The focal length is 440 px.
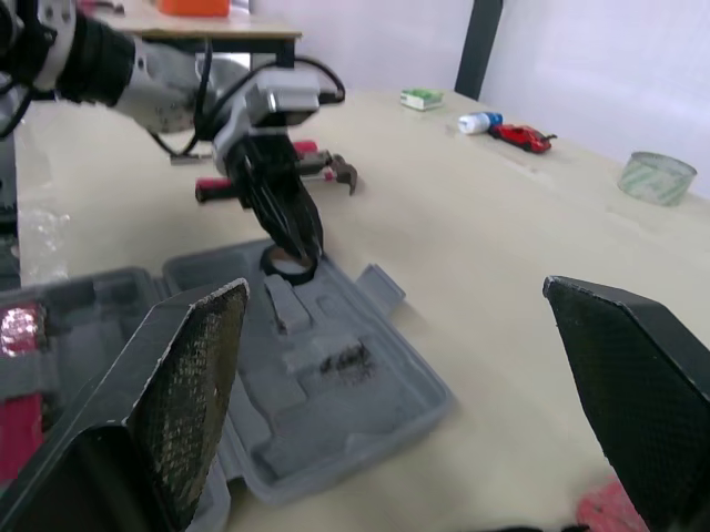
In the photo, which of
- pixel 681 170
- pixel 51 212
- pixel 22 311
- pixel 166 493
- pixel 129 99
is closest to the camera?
pixel 166 493

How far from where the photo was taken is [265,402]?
0.240 m

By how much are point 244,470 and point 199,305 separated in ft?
0.508

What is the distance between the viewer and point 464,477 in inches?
8.84

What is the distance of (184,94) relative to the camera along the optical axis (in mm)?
346

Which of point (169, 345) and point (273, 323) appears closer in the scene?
point (169, 345)

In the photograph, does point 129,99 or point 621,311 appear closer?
point 621,311

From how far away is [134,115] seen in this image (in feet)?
1.141

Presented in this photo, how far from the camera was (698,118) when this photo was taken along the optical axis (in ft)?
2.195

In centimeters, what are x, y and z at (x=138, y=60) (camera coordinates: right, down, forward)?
(-16.1, -15.5, 32.4)

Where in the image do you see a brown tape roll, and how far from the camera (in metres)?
(286, 263), 0.332 metres

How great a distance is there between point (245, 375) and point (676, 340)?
0.742 feet

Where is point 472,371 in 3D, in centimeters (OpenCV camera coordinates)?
(7.7, 6.8, 28.1)

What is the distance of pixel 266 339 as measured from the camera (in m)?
0.280

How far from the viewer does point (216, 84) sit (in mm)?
344

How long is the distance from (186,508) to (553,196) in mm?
560

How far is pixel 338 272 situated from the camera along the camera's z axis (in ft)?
1.089

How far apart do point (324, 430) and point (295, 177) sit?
19.5 cm
